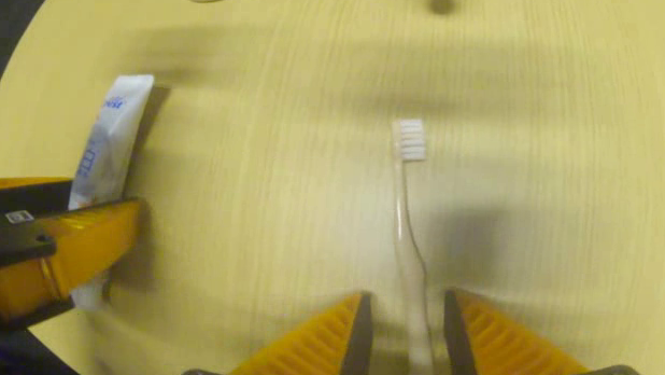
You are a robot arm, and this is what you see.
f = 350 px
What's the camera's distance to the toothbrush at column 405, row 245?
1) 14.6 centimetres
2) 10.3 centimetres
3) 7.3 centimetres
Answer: 1
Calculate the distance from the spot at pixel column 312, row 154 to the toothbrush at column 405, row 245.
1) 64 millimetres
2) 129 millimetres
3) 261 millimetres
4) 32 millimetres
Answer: 1
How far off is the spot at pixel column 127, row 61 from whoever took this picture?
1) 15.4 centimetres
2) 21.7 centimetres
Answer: 2
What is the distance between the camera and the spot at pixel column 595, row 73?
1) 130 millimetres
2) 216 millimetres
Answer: 1
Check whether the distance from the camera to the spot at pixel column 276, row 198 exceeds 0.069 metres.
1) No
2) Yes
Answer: 2
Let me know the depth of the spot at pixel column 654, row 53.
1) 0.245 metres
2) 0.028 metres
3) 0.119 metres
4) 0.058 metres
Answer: 3
